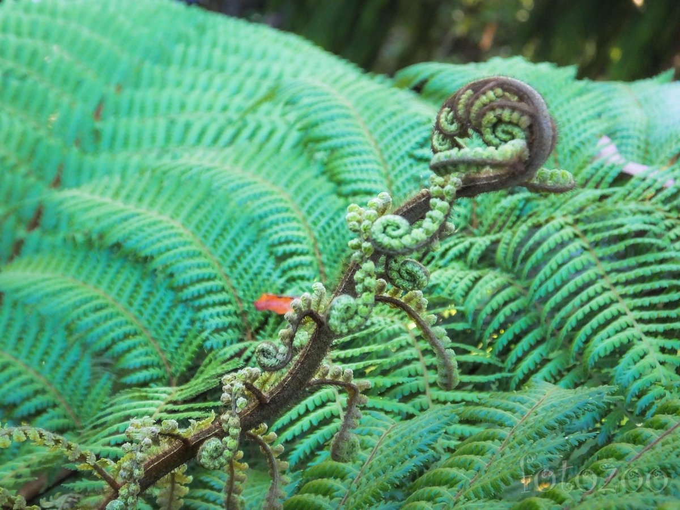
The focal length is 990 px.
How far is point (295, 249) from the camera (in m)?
0.63
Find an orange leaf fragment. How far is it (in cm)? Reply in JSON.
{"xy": [274, 303], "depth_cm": 60.5}
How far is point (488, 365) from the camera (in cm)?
58.1
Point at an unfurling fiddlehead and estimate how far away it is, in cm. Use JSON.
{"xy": [500, 135], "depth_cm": 40.4}
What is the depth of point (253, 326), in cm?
60.2
